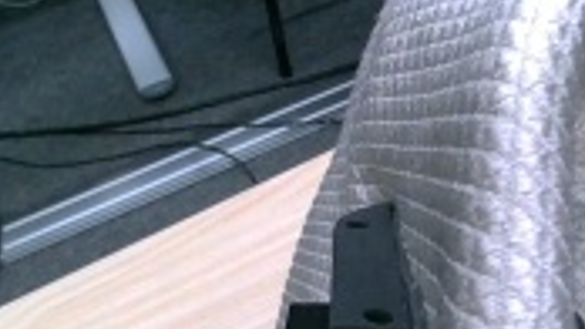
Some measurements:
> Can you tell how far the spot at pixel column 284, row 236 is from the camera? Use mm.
454
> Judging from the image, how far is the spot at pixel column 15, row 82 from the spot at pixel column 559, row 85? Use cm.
160.1
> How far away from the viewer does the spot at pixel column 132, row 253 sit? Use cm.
46.4
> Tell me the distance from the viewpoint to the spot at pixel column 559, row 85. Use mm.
87
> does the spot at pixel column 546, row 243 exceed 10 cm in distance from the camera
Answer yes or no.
no
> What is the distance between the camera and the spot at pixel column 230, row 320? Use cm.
42.2
